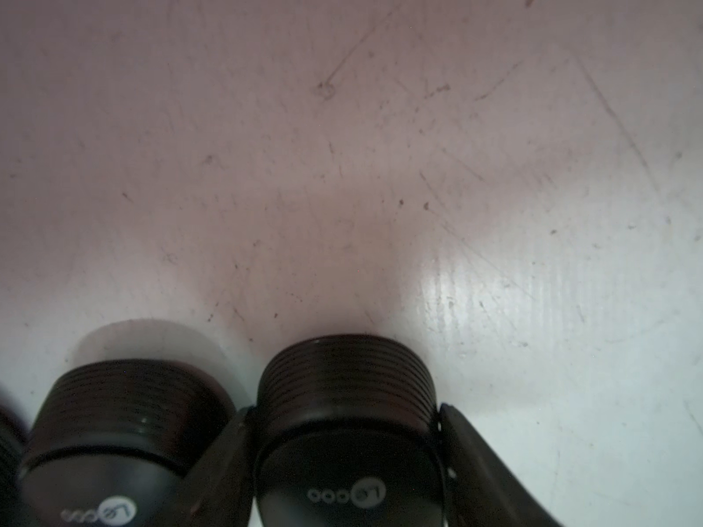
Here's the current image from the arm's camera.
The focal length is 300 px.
Hey, which is nearer the camera, the spot at 599,344 or the spot at 220,494?
Answer:
the spot at 220,494
I want to know how far the spot at 589,131 is from the camera. Use millimeters.
Answer:
88 mm
depth of the spot at 486,94
Use millimeters.
Answer:
85 mm
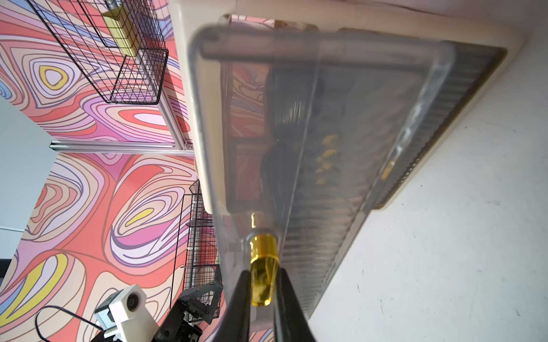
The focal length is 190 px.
Hey, which is nearer the camera, the spot at 136,257 or the spot at 462,191?
Answer:
the spot at 462,191
I want to know how far the spot at 75,226 is from the camera. Use millimeters.
Answer:
661 mm
depth of the spot at 54,141
Use millimeters.
Answer:
741 mm
